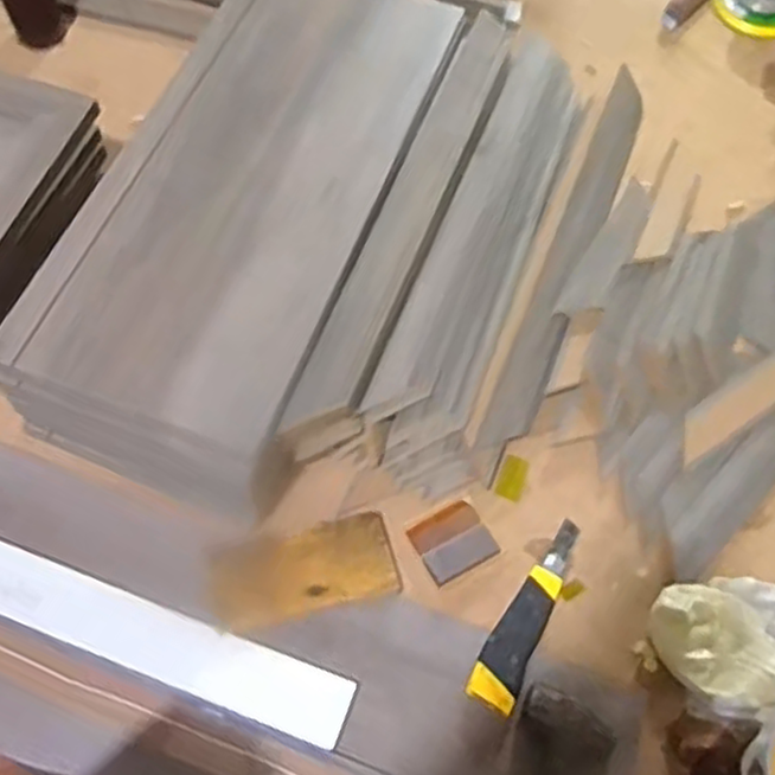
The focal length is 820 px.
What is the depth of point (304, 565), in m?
0.683
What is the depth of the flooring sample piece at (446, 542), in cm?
72.4
